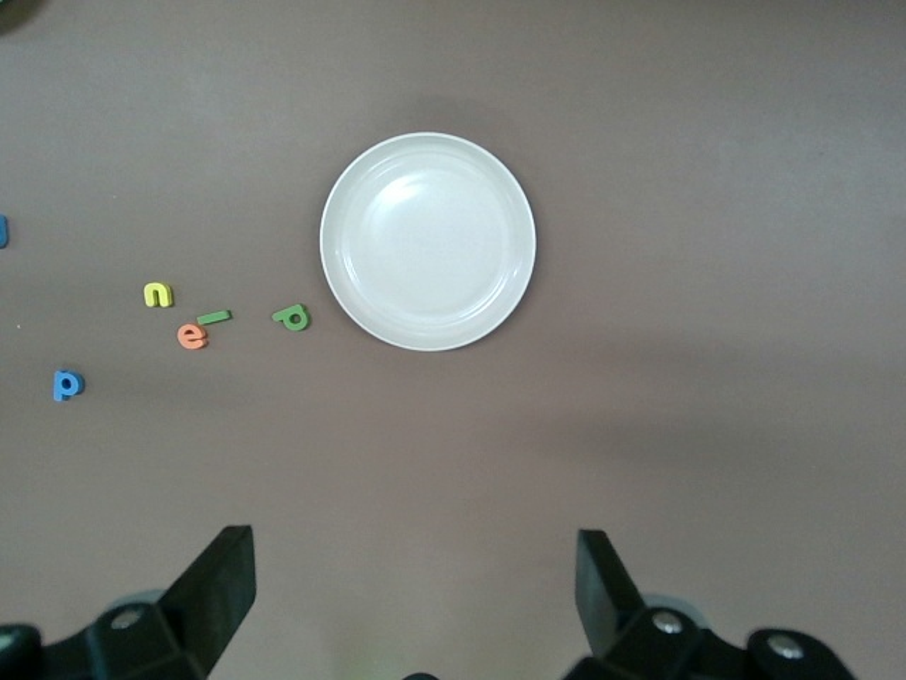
What's the distance from my viewpoint to the beige plate at 428,241? Round it.

0.52 m

Planning a pinch grasp on the beige plate at 428,241: how wide is it? Round it.

0.20 m

